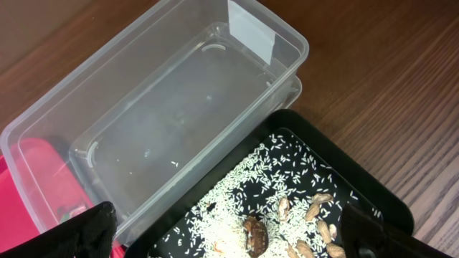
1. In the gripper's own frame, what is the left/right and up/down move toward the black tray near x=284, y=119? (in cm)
7.1 cm to the right, then 4.1 cm down
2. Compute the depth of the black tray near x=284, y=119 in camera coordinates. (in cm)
Approx. 29.5 cm
